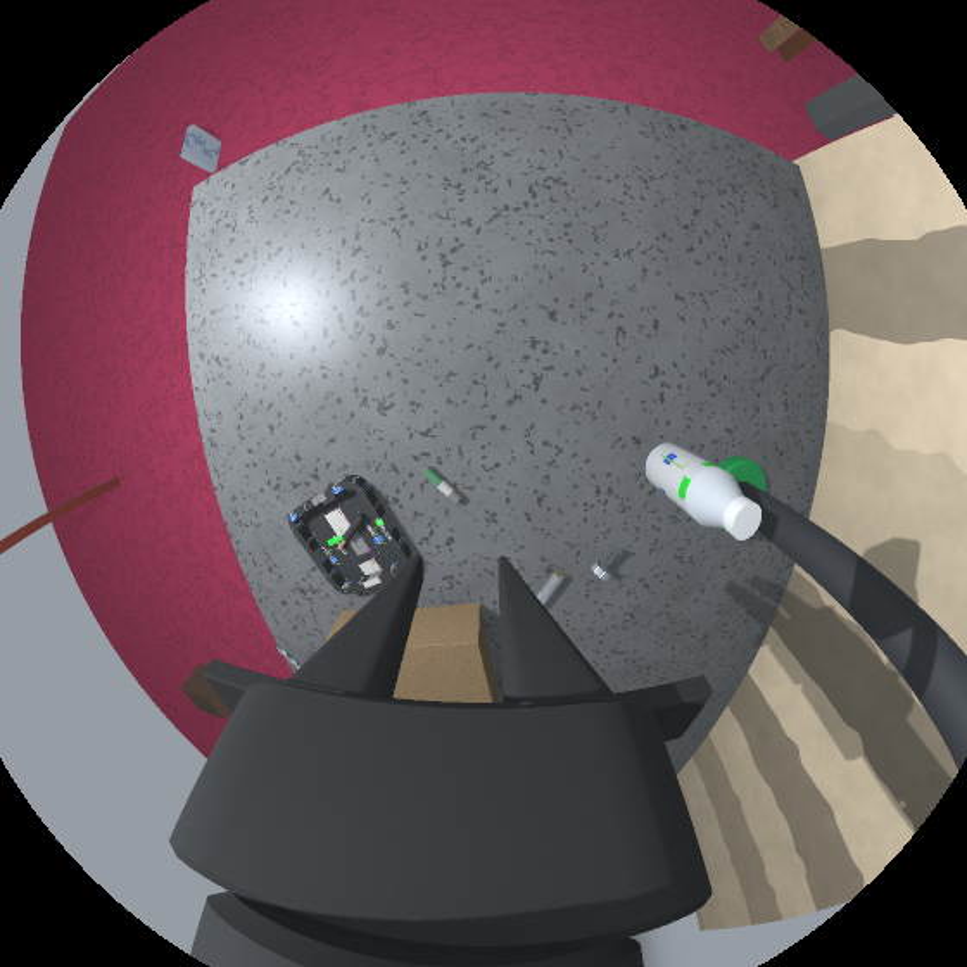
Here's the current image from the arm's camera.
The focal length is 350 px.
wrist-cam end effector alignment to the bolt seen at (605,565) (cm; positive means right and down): +14.0, +13.9
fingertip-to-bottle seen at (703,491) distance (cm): 21.3
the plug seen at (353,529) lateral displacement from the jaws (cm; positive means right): -13.3
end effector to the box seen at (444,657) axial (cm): 14.8
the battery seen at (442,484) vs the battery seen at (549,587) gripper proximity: battery seen at (442,484)
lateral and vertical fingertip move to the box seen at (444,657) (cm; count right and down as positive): -3.5, +22.2
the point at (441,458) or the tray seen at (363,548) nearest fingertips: point at (441,458)
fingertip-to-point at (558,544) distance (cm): 26.3
